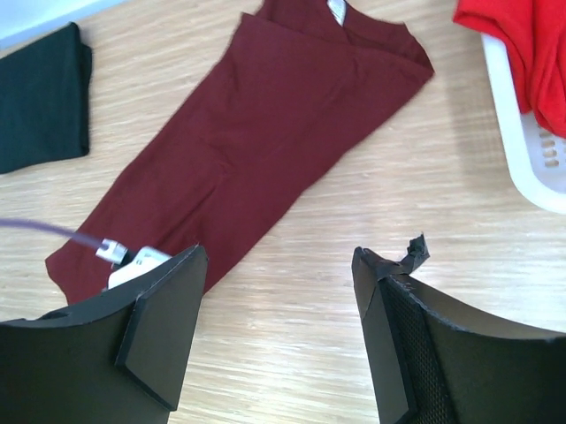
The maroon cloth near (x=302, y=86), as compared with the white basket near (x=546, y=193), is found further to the left in the image.
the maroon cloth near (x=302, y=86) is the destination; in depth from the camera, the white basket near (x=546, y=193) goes farther
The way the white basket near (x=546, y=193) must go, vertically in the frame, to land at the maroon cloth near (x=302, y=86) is up.
